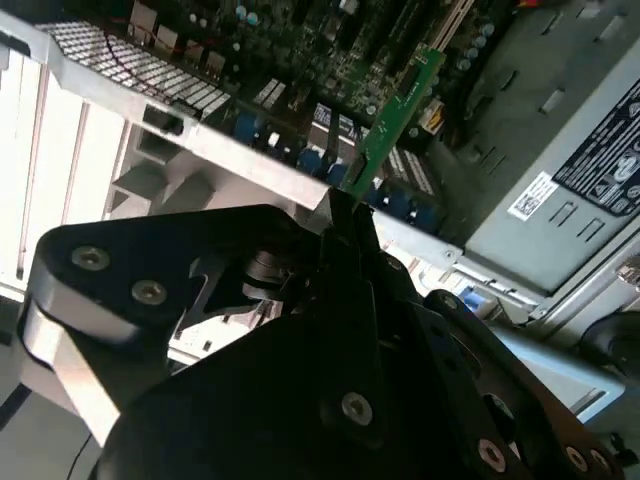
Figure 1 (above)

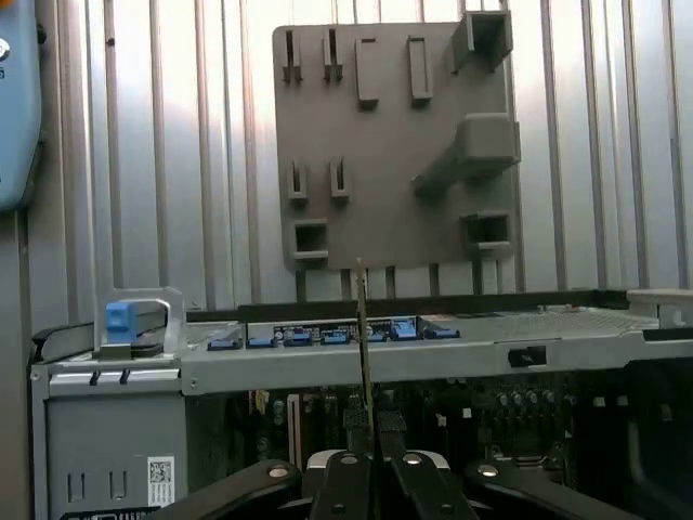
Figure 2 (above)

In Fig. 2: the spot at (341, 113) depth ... 0.38 meters
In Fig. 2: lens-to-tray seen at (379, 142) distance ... 0.38 meters
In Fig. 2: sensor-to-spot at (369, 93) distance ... 0.37 meters
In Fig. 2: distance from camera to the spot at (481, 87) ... 0.38 meters
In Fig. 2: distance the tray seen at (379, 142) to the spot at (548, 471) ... 0.32 meters
